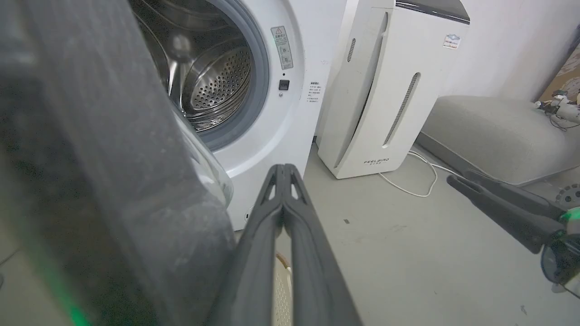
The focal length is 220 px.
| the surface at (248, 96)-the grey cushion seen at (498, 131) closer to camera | the surface at (248, 96) |
